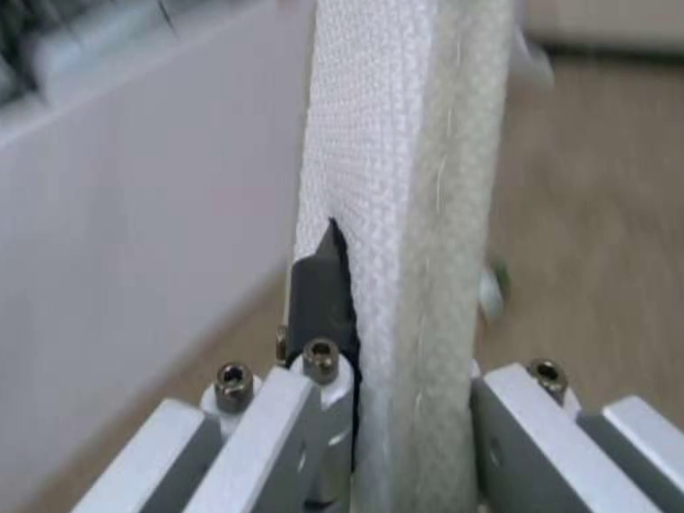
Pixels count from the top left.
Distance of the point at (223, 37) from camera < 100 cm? Yes.
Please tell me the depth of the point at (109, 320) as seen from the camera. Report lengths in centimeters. About 68.0 cm.
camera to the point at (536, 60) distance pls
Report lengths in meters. It's 1.295 m away.
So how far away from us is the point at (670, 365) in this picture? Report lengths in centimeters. The depth is 64.9 cm.
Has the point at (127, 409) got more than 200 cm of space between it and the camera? No.
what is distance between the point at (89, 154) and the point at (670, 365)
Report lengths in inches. Straight line: 33.8 in.
